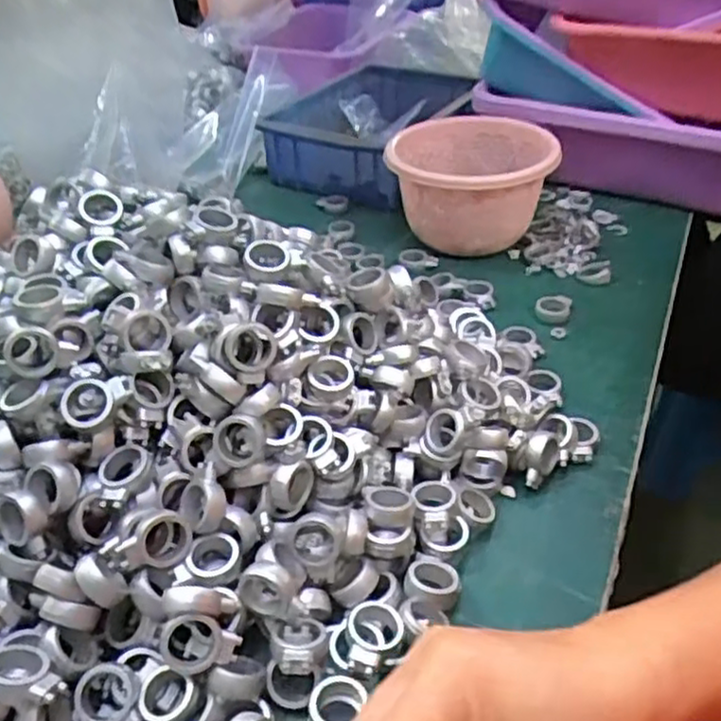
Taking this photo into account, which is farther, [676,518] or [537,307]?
[676,518]

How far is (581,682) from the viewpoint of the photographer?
9.62 inches

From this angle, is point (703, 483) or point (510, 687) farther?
point (703, 483)

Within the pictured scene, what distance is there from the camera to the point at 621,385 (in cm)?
50.4

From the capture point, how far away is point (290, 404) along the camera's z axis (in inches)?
15.23

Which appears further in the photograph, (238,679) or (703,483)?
(703,483)

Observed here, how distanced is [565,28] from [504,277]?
0.707 ft

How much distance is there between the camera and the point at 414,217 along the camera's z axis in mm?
659

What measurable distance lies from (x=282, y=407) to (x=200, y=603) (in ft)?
0.36

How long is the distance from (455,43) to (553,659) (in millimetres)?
812

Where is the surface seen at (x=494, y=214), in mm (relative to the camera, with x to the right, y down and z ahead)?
(112, -122, 606)

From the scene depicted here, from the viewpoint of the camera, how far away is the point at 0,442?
362 mm

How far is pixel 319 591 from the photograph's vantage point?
35.5 centimetres

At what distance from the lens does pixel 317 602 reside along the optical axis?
13.91 inches

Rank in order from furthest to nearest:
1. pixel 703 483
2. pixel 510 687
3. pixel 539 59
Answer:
pixel 703 483
pixel 539 59
pixel 510 687

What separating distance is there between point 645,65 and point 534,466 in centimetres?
36.2

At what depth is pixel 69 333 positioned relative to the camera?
0.39m

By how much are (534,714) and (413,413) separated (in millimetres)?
214

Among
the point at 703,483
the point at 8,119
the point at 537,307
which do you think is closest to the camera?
the point at 537,307

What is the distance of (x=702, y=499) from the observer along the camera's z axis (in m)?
1.22

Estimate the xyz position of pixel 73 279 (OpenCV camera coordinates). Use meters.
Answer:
(-0.168, -0.047, 0.425)

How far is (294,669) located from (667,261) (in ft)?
1.53

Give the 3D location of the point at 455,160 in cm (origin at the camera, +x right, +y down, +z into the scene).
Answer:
(8.7, -18.3, 66.2)
